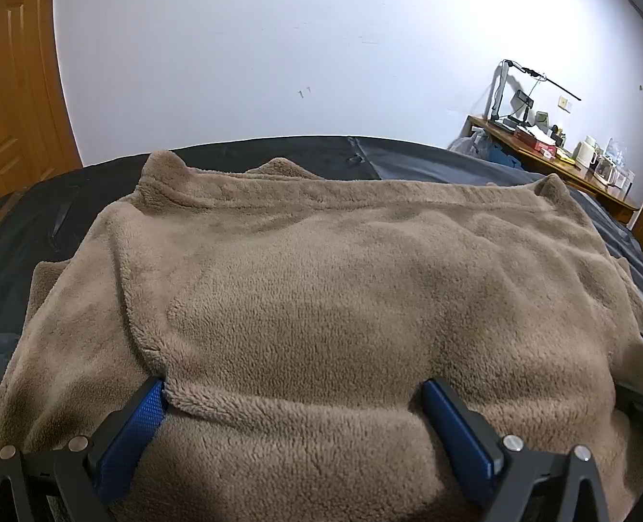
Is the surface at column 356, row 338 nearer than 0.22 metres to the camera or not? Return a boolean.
True
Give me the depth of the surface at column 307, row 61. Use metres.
I'd say 1.165 metres.
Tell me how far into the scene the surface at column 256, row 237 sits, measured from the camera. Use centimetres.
Close to 15.9 centimetres.
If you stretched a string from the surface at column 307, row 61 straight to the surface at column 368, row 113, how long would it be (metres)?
I'd say 0.415 metres.
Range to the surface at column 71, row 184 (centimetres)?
Approximately 27.8 centimetres.
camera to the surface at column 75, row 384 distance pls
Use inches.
The depth is 3.1 inches.
